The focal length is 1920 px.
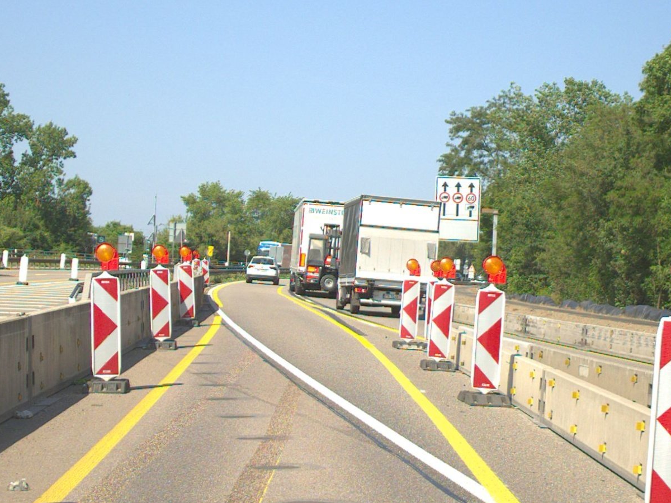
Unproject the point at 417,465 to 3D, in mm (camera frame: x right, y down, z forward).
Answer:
(570, 1474, 13260)

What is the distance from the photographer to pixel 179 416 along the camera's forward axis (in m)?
17.0

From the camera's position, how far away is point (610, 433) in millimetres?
14514

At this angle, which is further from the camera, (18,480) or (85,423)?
(85,423)

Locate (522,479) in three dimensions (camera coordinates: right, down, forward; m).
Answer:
(1.25, 1.51, 12.76)

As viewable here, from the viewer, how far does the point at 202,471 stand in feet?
42.5

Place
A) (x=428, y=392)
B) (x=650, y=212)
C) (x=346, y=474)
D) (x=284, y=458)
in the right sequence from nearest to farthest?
(x=346, y=474), (x=284, y=458), (x=428, y=392), (x=650, y=212)

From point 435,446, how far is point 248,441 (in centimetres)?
145

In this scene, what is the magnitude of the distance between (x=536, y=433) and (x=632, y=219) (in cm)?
6142

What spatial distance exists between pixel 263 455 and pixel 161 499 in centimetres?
252

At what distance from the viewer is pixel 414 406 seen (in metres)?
18.4

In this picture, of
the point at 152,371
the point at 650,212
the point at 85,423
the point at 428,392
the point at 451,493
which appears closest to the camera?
the point at 451,493

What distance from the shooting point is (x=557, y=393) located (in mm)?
17941

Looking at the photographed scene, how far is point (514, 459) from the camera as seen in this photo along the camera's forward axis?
14.2 metres

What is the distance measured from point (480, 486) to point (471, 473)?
2.49 feet

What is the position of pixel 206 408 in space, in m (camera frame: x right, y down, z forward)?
(-1.19, 1.44, 17.69)

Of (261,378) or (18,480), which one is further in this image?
(261,378)

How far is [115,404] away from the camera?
1821 centimetres

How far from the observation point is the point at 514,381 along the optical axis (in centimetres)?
2008

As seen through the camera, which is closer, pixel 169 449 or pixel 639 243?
pixel 169 449

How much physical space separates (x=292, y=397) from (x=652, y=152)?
58.1 m

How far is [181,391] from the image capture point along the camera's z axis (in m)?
19.8

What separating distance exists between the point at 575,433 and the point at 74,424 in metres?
4.30
